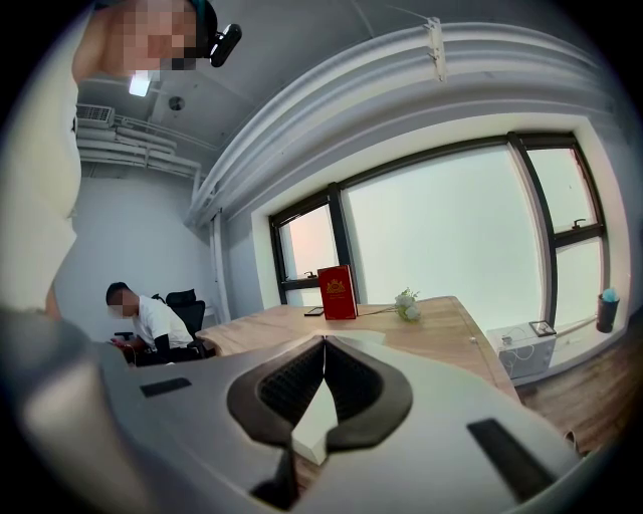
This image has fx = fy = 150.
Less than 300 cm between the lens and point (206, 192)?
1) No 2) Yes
2
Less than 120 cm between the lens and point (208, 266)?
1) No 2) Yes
1
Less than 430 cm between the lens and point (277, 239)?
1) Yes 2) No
1
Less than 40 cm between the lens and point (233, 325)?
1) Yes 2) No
2
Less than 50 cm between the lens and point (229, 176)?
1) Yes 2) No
2
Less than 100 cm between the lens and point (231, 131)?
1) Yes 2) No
2
